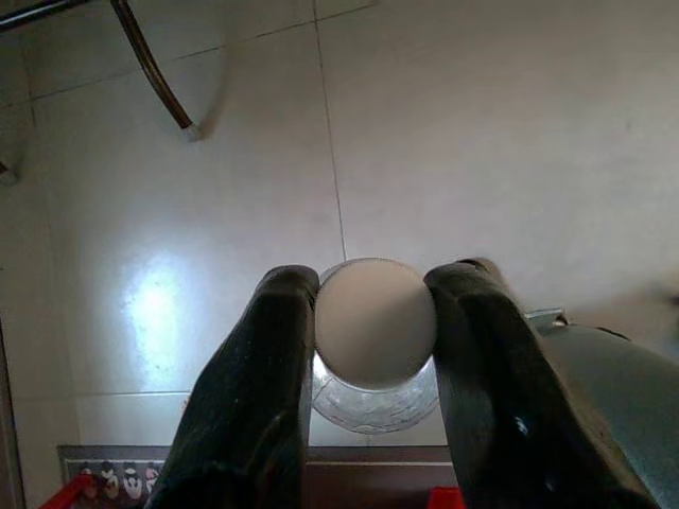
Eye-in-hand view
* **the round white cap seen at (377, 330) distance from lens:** 8.6 cm.
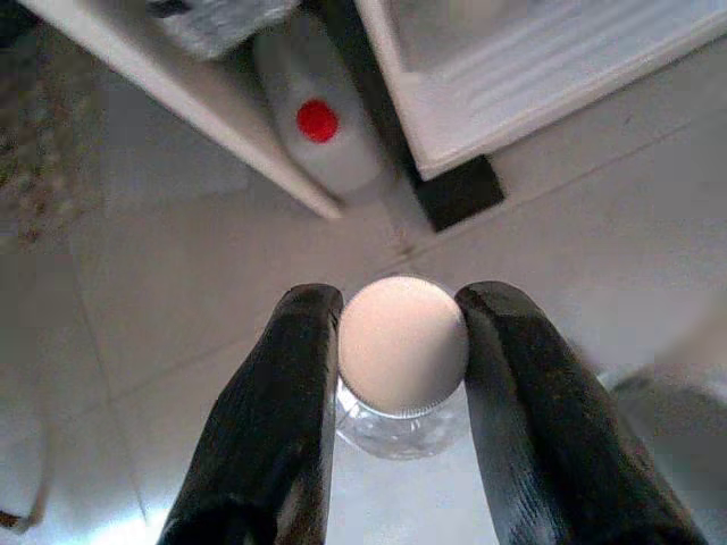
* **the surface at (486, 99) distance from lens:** 58.0 cm.
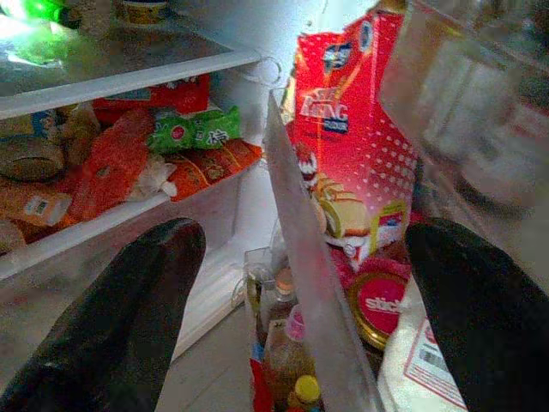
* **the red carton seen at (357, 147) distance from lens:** 30.7 cm.
